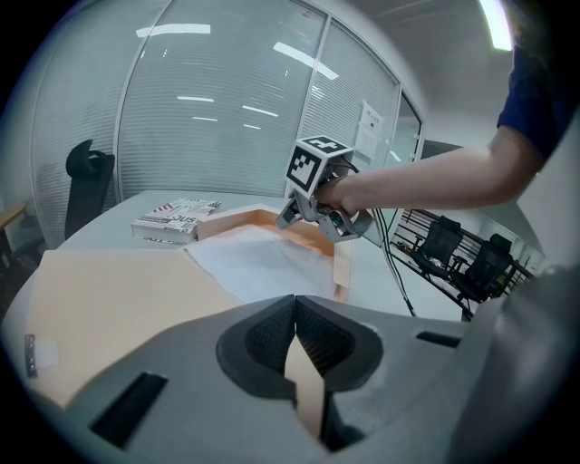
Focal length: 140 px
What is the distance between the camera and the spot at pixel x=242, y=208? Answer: about 38.6 centimetres
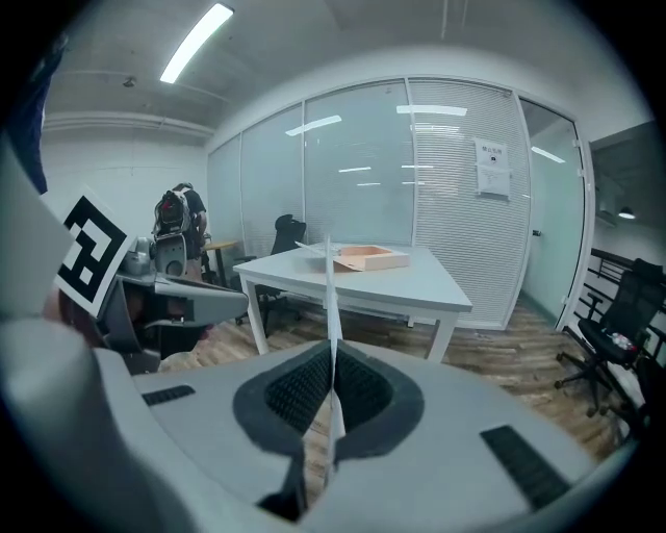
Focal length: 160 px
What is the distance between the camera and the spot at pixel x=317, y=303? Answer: about 186.2 centimetres
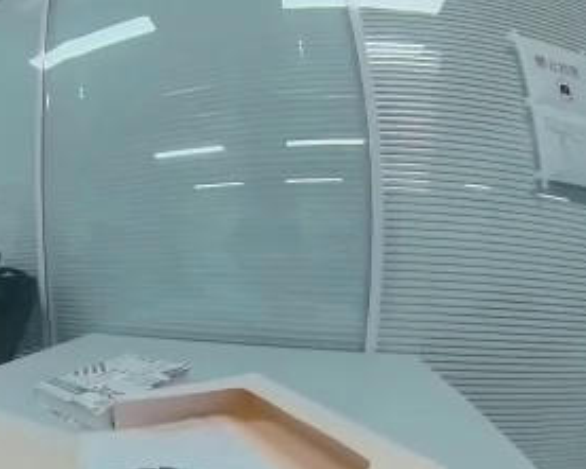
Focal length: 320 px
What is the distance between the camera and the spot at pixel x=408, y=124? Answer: about 97.4 centimetres
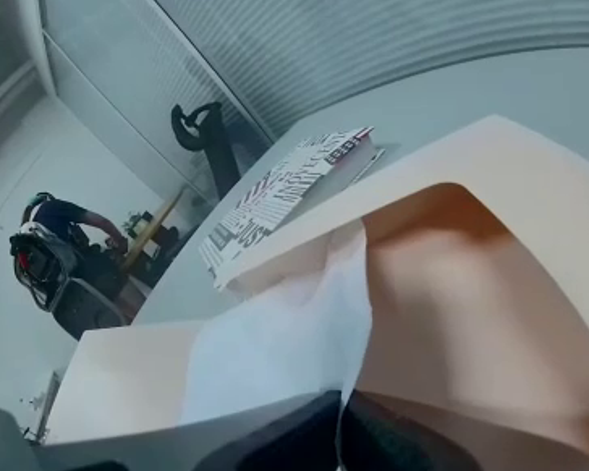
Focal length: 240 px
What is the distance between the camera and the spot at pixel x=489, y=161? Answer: about 10.2 centimetres
